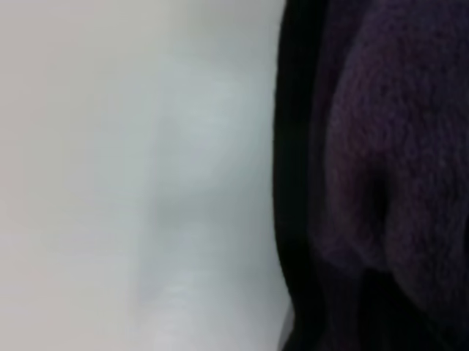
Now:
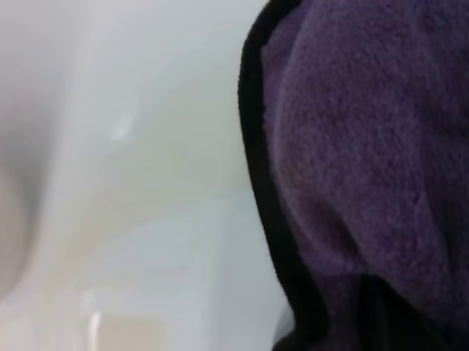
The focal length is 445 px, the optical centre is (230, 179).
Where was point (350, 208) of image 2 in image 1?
moved
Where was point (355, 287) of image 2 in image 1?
moved
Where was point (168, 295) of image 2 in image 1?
out of view
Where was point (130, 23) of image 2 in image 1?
out of view
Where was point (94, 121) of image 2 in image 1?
out of view
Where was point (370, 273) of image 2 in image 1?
on the gripper
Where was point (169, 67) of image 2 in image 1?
out of view
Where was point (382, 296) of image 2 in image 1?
on the gripper
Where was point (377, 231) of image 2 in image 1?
moved
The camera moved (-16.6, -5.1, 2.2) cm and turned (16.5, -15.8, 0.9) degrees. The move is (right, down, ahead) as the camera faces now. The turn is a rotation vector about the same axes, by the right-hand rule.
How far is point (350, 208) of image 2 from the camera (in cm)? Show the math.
Match in image 1: it moved, so can't triangulate
Depth: about 11.1 cm
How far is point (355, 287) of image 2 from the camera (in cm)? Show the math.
Match in image 1: it moved, so can't triangulate
Depth: about 12.0 cm
